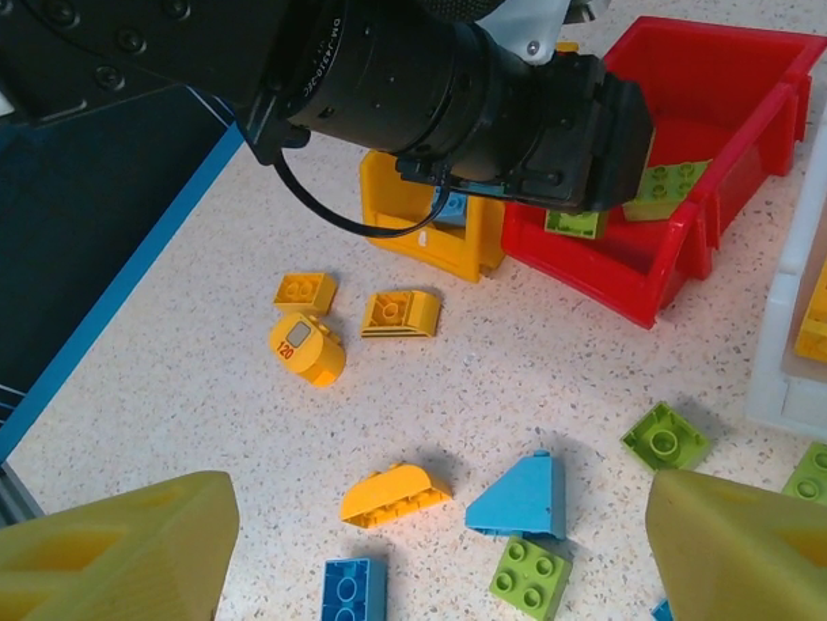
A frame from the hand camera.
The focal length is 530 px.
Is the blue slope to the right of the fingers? yes
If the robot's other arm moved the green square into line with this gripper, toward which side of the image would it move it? left
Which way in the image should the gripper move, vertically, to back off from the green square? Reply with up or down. up
